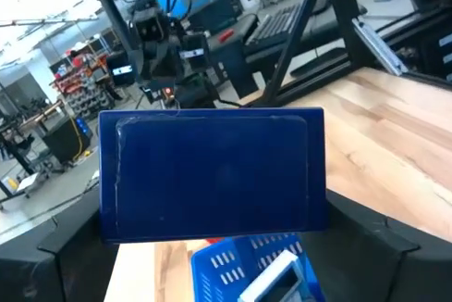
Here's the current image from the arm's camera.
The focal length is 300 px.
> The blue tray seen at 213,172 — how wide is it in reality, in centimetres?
3.3 cm
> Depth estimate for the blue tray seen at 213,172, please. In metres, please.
0.077 m
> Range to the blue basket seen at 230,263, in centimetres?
33.4 cm
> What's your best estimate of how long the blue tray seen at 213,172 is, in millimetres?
60 mm
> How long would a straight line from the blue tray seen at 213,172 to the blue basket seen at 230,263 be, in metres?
0.292 m
